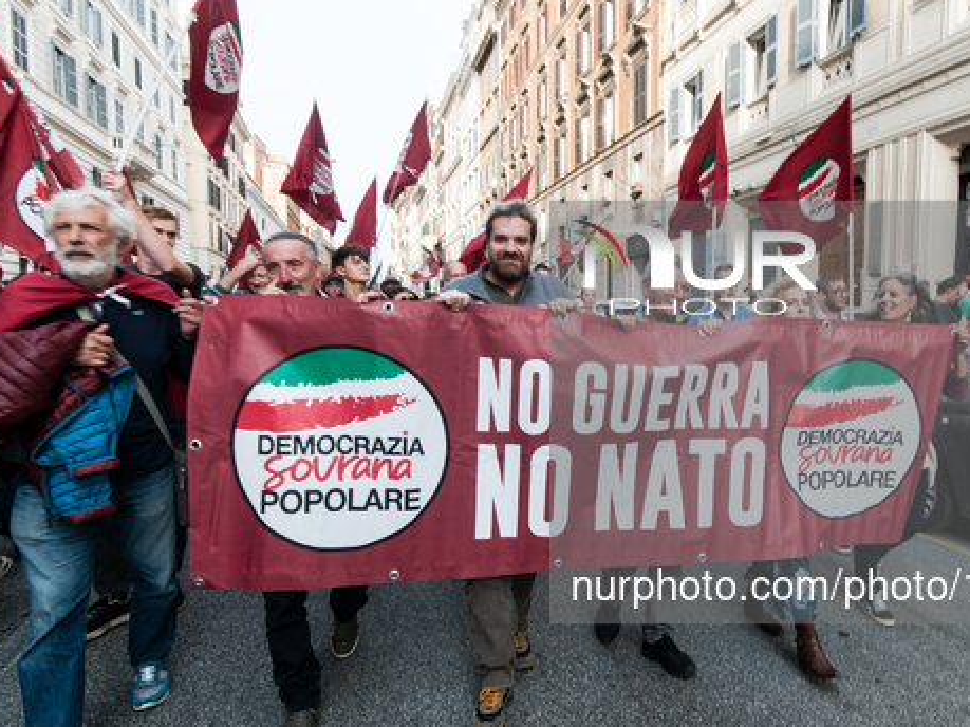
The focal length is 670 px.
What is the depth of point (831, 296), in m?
5.28
